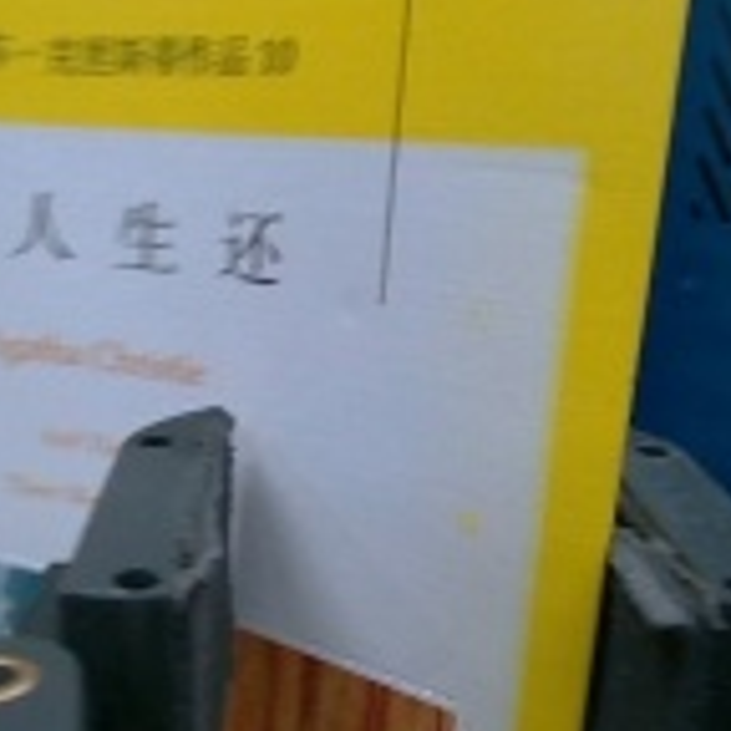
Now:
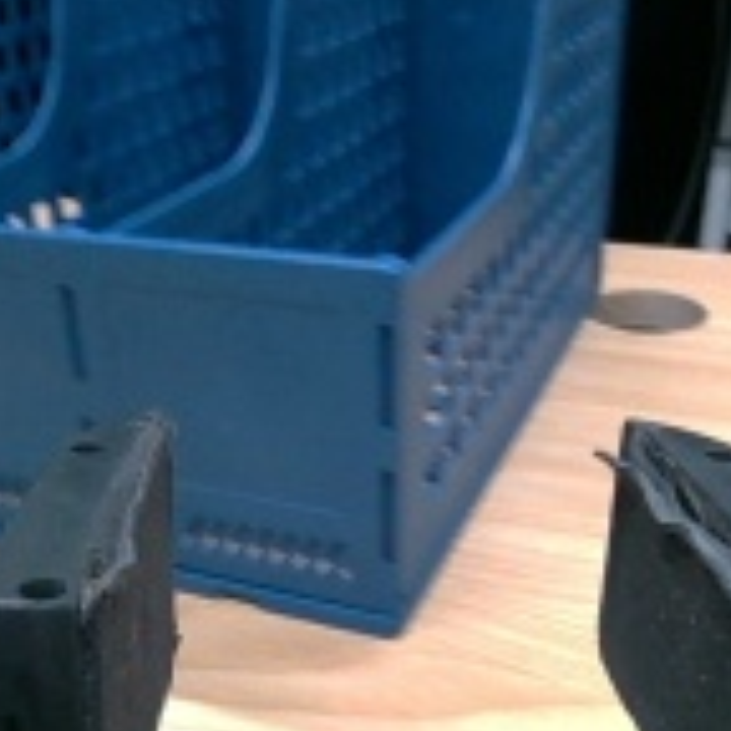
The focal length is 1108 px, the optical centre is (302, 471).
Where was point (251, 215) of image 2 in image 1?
hidden
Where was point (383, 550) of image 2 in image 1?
out of view
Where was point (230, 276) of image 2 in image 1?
hidden
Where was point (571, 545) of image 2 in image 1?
out of view
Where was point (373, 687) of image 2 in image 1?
out of view
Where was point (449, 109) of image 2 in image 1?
[668, 364]
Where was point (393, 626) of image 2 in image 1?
out of view
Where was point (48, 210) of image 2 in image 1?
hidden
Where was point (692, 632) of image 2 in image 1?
on the gripper
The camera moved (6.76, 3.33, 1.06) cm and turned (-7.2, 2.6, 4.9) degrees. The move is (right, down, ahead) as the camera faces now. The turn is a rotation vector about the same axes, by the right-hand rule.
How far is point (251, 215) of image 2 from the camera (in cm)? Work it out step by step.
Same point in image 1: hidden, so can't triangulate
Depth by eye ≈ 34.5 cm
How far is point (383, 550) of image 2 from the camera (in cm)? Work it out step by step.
Same point in image 1: out of view, so can't triangulate
Depth by eye ≈ 26.5 cm
